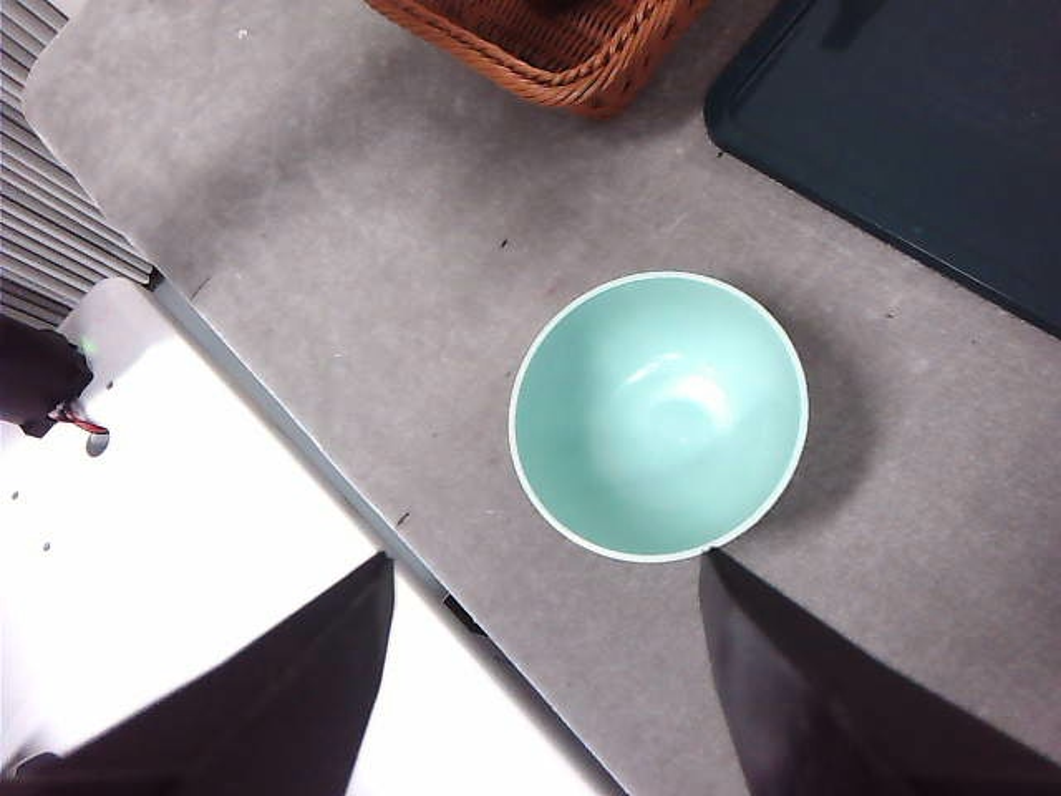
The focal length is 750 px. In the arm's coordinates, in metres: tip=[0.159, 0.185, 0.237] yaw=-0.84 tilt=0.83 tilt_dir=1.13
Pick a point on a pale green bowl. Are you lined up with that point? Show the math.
Pale green bowl: at (657, 413)
Where the gripper would land if lowered vertically: (743, 650)
Offset right in the image ≈ -0.029 m
Offset up in the image ≈ 0.105 m
Image right, in the arm's axes = (cos(yaw), sin(yaw)) = (cos(-0.84), sin(-0.84)) = (0.667, -0.745)
Image up, in the arm's axes = (-sin(yaw), cos(yaw)) = (0.745, 0.667)
Move = offset right × image right + offset up × image up = -0.029 × (0.667, -0.745) + 0.105 × (0.745, 0.667) = (0.059, 0.092) m
New position = tip + move = (0.159, 0.185) + (0.059, 0.092) = (0.218, 0.277) m
Distance to move = √(0.059² + 0.092²) = 0.109 m
Lined up (within 0.02 m)? 0.109 ≥ 0.02, so no
